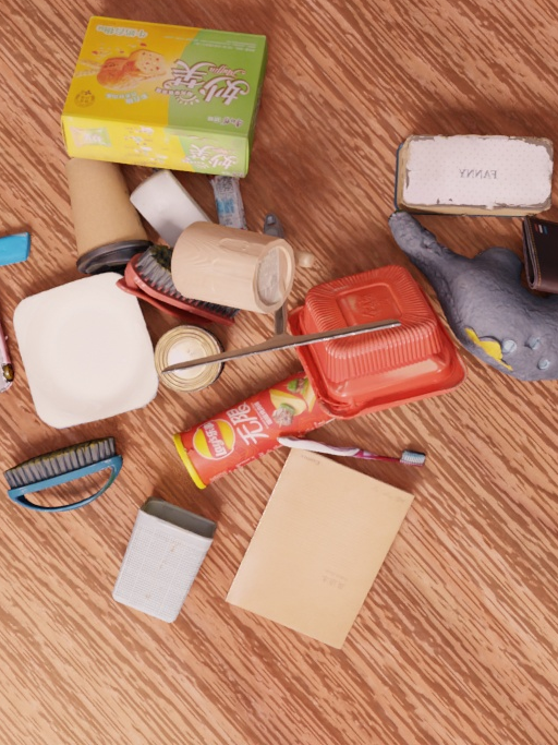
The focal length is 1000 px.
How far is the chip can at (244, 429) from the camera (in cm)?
115.1
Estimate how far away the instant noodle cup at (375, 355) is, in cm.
108.7
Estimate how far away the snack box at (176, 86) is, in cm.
112.6
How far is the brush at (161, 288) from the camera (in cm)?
113.1
